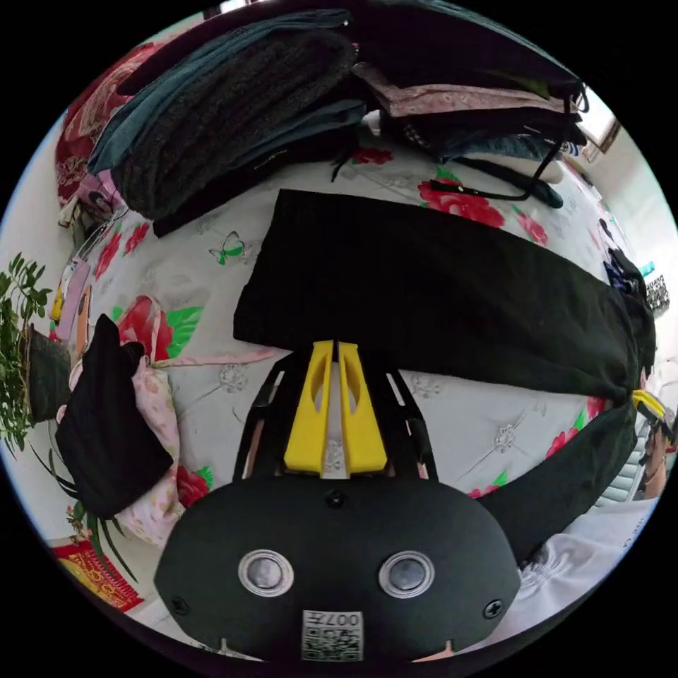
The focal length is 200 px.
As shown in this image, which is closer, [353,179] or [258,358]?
[258,358]

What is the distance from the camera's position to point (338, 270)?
24.9cm

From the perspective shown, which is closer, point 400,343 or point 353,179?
point 400,343

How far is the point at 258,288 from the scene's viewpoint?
24.4 centimetres

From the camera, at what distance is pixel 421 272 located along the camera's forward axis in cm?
24.6

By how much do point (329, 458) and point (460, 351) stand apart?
0.204 meters

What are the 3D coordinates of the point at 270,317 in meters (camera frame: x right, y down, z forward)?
(-0.087, -0.033, 0.235)

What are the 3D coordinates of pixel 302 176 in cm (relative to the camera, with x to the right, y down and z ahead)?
(-7.4, -32.1, 29.8)

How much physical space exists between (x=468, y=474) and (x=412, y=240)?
1.092 feet

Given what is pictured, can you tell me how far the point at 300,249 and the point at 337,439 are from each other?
0.250 metres

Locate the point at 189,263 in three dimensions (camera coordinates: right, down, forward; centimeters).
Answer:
(-25.8, -13.6, 26.5)

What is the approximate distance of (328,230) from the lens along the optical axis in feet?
0.860

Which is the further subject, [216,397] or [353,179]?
[353,179]

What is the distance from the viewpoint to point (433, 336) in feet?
0.756

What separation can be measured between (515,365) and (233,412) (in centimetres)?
38.3

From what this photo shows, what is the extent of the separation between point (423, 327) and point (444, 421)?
12.0cm

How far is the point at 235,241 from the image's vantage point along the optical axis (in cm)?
26.9

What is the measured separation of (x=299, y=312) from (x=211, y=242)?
0.219m

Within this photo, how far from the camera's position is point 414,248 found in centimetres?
25.3

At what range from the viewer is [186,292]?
25.4 centimetres

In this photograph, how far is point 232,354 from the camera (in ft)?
0.768
